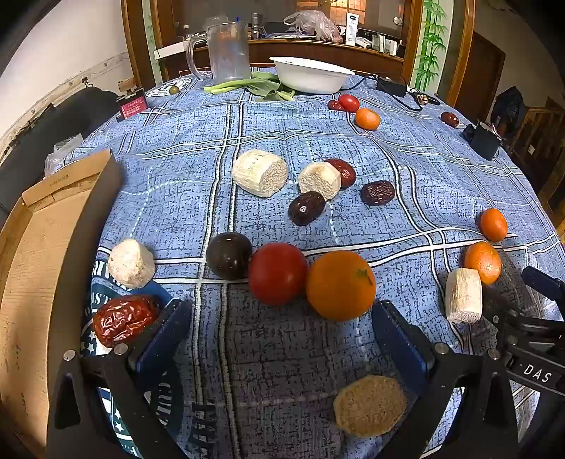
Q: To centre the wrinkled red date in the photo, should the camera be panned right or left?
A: left
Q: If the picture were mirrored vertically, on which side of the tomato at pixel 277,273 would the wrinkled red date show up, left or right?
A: left
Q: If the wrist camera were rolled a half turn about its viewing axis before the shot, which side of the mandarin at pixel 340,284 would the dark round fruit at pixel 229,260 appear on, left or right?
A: right
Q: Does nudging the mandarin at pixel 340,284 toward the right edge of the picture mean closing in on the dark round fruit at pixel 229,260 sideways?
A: no
